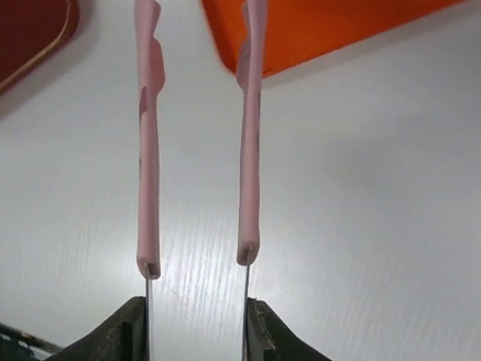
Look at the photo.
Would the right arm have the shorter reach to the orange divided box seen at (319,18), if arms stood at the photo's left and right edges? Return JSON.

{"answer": "yes"}

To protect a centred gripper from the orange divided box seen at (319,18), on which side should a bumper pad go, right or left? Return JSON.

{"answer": "right"}

